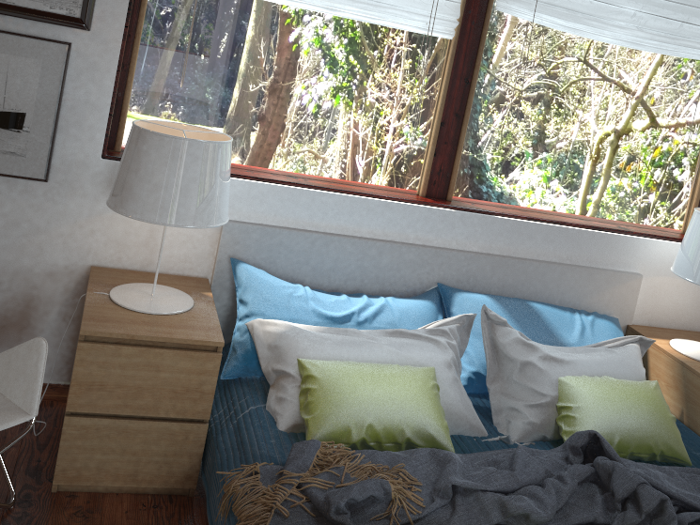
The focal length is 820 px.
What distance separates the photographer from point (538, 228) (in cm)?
352

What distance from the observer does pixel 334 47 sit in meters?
3.20

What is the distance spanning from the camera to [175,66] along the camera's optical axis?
3.07 meters

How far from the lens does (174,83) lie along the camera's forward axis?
3.09m

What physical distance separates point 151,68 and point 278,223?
2.52 ft

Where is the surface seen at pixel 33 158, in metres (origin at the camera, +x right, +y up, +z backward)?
(-1.11, 0.37, -2.89)

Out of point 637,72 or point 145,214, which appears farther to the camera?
point 637,72

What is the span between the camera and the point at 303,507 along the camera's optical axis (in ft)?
7.31

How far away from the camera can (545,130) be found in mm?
3541

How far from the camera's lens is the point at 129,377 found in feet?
8.49

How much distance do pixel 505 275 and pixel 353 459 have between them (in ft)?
4.41

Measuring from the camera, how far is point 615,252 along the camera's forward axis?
3.65m

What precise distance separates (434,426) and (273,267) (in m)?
0.94

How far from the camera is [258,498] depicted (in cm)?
227

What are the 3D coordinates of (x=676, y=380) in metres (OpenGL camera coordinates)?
(1.31, -0.47, -3.40)

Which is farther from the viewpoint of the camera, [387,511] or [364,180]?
[364,180]

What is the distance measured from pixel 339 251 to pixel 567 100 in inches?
48.2

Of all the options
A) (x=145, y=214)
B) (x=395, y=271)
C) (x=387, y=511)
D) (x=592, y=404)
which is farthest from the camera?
(x=395, y=271)

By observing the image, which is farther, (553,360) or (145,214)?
(553,360)

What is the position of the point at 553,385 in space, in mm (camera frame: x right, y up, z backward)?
(709, -419, -2955)

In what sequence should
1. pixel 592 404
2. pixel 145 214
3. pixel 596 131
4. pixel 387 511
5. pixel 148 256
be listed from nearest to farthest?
1. pixel 387 511
2. pixel 145 214
3. pixel 592 404
4. pixel 148 256
5. pixel 596 131

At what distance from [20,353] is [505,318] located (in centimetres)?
164

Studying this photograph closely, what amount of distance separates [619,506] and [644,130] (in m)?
1.94
